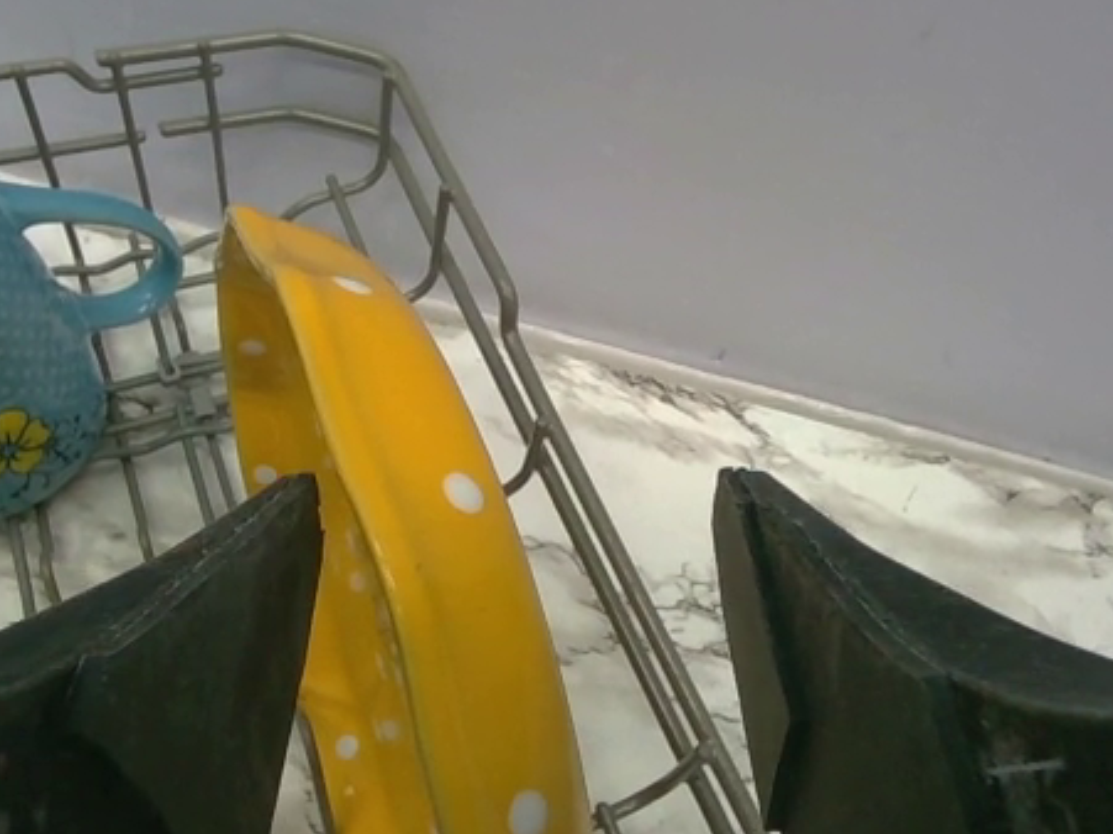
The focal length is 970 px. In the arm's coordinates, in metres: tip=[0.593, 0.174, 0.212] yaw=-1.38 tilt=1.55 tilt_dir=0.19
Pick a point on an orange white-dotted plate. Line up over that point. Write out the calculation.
Orange white-dotted plate: at (435, 704)
Going straight down, the gripper lands at: (522, 499)
Offset right in the image ≈ -0.011 m
Offset up in the image ≈ -0.031 m
Image right, in the arm's axes = (cos(yaw), sin(yaw)) = (cos(-1.38), sin(-1.38)) = (0.190, -0.982)
Image up, in the arm's axes = (-sin(yaw), cos(yaw)) = (0.982, 0.190)
Move = offset right × image right + offset up × image up = -0.011 × (0.190, -0.982) + (-0.031) × (0.982, 0.190) = (-0.033, 0.005) m
New position = tip + move = (0.593, 0.174) + (-0.033, 0.005) = (0.560, 0.179) m
Length of the move = √((-0.033)² + 0.005²) = 0.033 m
Lined up before moving (within 0.02 m)? 0.033 ≥ 0.02, so no
